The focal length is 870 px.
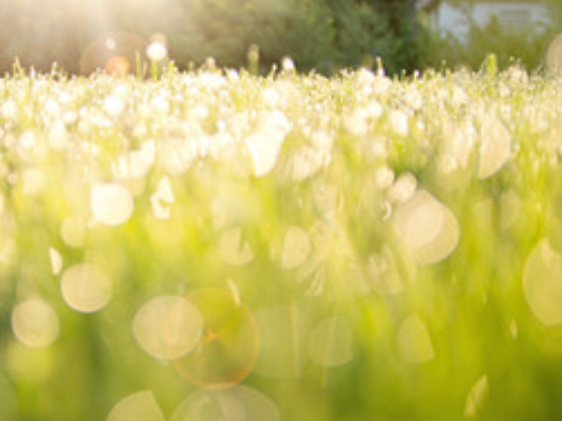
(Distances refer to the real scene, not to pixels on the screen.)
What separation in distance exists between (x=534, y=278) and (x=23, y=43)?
1646 centimetres

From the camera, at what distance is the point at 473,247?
105cm

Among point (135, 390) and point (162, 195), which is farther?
point (162, 195)

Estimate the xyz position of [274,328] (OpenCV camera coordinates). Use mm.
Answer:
(-7, 98, 738)

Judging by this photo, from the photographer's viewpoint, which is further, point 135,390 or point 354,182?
point 354,182

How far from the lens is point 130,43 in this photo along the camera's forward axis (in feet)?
57.8

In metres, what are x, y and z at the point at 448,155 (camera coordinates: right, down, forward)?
(0.39, -0.13, 2.12)

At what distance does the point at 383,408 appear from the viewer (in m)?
0.65

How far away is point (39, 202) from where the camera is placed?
4.51 ft

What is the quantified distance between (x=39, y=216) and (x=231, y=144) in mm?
782

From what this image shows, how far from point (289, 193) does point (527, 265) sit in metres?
0.61

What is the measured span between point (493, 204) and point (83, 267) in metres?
0.82

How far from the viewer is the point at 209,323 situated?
2.67 ft

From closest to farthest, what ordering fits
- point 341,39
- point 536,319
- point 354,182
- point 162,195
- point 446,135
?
point 536,319 < point 162,195 < point 354,182 < point 446,135 < point 341,39

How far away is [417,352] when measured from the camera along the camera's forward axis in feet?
2.25

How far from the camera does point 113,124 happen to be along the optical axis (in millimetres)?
2614

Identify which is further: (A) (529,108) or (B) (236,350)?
(A) (529,108)

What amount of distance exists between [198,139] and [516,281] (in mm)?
1249

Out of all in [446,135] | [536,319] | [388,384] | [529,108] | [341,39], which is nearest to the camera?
[388,384]

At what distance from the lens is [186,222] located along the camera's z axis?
3.76ft

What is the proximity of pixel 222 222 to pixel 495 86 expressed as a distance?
15.9ft

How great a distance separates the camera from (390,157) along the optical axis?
7.64ft

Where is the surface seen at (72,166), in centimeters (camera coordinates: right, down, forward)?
(-40, -8, 165)
